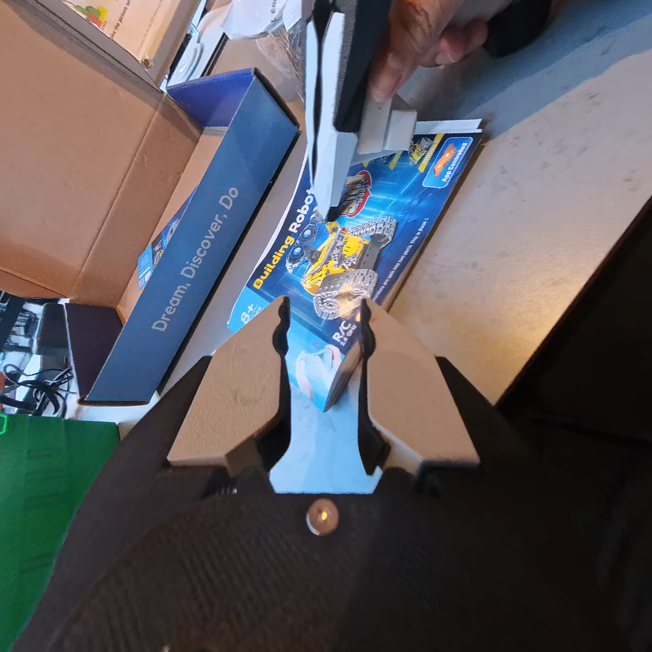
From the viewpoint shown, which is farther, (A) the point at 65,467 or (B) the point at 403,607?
(A) the point at 65,467

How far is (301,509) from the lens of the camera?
0.05m

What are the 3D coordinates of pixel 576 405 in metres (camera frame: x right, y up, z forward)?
(0.164, -0.052, 0.179)

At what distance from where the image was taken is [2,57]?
1.000ft

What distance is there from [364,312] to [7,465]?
1.062ft

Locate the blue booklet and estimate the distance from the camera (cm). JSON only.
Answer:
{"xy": [398, 225], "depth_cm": 17.1}

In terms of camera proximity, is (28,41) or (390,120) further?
(28,41)

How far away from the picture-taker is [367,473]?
140 millimetres

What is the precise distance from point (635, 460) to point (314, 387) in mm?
185

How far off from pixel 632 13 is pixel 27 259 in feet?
1.95

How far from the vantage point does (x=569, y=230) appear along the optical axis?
12.6 centimetres

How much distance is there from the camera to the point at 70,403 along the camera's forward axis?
42.8cm

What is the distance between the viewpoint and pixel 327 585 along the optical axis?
42mm

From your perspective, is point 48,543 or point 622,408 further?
point 48,543

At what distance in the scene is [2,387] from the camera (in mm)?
560

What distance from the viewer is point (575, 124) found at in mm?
135

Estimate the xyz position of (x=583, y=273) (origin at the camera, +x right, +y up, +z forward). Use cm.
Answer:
(11.2, 2.3, 11.9)

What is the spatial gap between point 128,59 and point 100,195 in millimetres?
160
